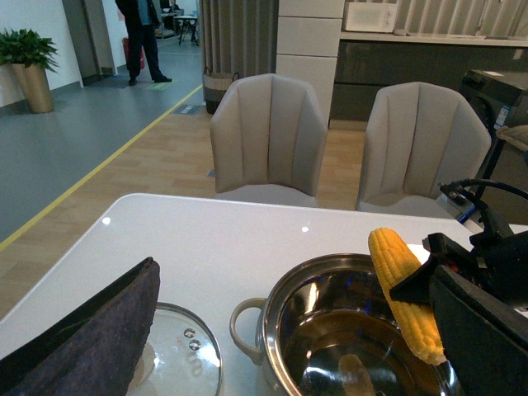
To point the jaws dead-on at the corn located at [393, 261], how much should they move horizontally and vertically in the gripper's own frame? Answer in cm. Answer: right 12 / down 15
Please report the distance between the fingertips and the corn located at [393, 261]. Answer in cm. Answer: 26
